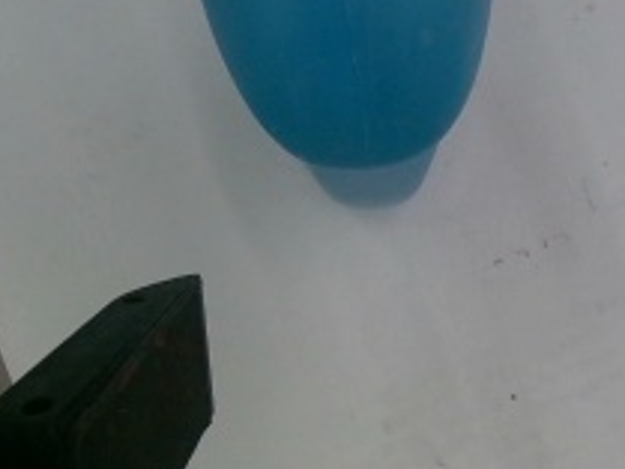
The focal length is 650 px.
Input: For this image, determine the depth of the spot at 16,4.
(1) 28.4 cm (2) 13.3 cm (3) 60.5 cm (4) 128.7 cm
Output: 1
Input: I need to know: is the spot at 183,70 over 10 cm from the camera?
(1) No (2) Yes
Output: 2
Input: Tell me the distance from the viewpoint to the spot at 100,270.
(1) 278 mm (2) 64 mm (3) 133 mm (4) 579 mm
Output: 1
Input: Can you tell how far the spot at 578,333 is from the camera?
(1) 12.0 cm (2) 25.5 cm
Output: 2
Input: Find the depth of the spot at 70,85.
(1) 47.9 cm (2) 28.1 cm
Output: 2
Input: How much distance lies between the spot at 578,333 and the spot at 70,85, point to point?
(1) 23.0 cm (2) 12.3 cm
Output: 1
